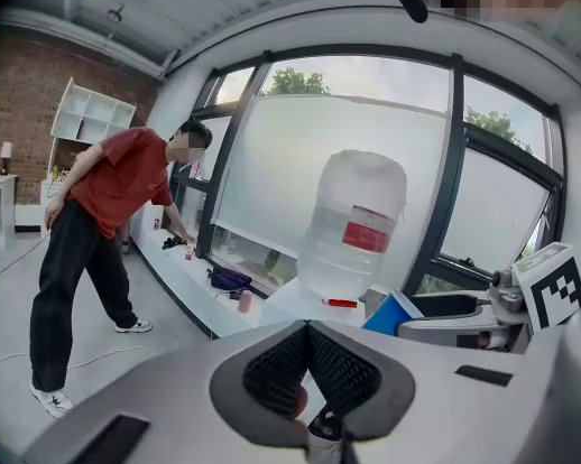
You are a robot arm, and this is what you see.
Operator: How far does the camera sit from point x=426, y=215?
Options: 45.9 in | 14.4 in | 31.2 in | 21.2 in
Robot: 31.2 in
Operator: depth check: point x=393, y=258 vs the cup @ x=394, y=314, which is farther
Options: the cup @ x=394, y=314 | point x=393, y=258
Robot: point x=393, y=258
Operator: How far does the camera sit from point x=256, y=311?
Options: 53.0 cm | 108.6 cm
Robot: 108.6 cm
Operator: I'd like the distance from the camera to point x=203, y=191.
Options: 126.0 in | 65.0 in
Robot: 65.0 in
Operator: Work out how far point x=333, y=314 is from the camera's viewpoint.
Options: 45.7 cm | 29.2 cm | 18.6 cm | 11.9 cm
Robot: 45.7 cm
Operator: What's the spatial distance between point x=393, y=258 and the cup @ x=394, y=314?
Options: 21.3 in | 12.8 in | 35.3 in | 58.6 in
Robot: 35.3 in
